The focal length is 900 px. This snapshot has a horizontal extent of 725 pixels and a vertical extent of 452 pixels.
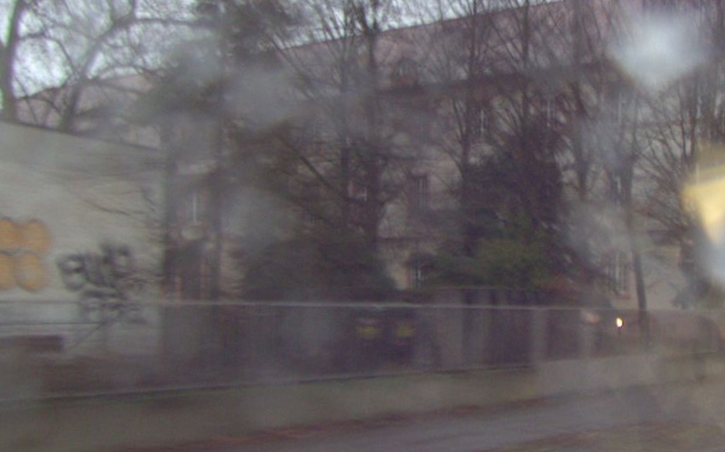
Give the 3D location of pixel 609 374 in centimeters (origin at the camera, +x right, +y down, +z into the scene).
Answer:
(401, 230, 1417)

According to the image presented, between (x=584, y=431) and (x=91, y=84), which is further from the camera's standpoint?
(x=91, y=84)

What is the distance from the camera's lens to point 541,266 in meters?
20.9

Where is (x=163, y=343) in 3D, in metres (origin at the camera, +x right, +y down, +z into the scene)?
(-2.12, 1.23, 9.99)

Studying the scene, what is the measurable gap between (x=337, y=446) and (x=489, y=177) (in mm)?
15817

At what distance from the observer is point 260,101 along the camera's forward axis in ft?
31.8

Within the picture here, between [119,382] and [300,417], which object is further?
[300,417]

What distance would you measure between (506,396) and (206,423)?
15.7 feet

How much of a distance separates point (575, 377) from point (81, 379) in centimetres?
774

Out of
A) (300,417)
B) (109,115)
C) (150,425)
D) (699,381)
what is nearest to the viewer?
(150,425)

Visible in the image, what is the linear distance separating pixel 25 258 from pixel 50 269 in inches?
26.0

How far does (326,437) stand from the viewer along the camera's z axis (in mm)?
9106

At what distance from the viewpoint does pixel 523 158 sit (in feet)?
75.8

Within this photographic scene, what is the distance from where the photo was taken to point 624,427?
32.3 feet

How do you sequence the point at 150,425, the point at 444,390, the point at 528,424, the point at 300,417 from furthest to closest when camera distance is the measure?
the point at 444,390
the point at 528,424
the point at 300,417
the point at 150,425

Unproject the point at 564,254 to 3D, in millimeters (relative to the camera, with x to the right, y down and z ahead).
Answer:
(5399, 715, 23684)

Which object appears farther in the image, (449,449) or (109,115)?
(109,115)

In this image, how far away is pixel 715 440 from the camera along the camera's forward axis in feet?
29.7

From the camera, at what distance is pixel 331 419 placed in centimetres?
970

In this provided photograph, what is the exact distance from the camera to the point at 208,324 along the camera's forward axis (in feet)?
31.9

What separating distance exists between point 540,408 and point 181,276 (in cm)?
478

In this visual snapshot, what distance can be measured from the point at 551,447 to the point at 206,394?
3384mm

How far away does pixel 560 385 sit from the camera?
1307 centimetres
